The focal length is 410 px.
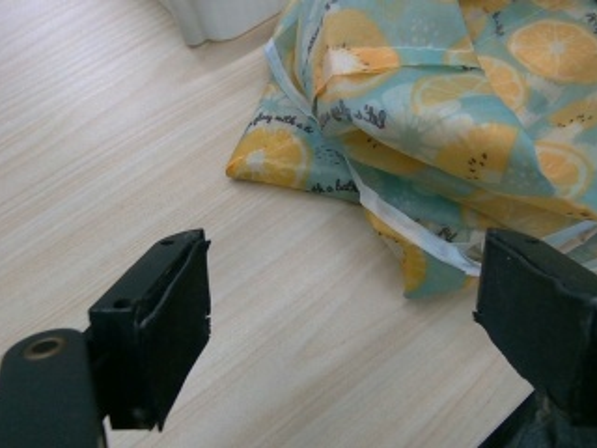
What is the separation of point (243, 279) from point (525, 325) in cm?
12.8

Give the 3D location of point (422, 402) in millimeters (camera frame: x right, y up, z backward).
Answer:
(49, -70, -156)

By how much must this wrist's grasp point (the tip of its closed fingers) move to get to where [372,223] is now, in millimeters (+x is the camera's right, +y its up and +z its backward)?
(17, 8, -55)

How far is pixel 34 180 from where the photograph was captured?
0.225 metres

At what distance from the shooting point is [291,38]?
0.223 meters

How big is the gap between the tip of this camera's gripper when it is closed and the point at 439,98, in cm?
7.1

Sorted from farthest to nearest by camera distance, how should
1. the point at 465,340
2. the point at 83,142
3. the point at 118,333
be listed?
the point at 83,142 > the point at 465,340 > the point at 118,333

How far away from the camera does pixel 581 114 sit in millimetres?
178

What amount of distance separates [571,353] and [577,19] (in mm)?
244

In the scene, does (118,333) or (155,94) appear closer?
(118,333)

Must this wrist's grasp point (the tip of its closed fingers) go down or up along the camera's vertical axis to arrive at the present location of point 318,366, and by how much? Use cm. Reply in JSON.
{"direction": "down", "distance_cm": 5.1}

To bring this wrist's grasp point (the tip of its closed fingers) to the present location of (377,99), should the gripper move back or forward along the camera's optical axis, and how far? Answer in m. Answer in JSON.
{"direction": "forward", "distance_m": 0.036}

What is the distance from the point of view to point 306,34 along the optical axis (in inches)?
7.35

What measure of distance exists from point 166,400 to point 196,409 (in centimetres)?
9.8

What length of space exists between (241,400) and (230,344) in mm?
23

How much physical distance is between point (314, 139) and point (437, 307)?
0.328ft

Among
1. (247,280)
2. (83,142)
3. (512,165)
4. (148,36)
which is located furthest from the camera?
(148,36)

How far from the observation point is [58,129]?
241 mm

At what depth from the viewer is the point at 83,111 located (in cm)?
24.6

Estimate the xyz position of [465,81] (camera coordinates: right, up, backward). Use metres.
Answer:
(0.062, 0.053, -0.147)

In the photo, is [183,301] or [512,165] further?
[512,165]

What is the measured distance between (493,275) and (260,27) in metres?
0.234

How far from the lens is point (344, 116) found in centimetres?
15.6

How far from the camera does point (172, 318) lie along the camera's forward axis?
0.259ft

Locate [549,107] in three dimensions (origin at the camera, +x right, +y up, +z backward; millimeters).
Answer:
(129, 60, -203)

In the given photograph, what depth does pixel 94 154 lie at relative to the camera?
0.753 feet

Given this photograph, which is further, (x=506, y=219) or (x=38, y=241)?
(x=38, y=241)
